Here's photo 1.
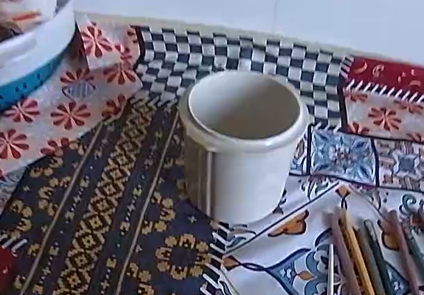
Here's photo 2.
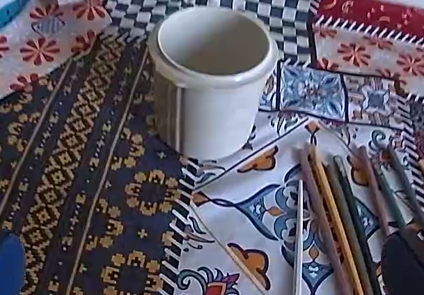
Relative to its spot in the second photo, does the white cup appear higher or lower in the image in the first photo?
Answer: Lower.
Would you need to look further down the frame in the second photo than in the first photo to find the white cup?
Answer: No.
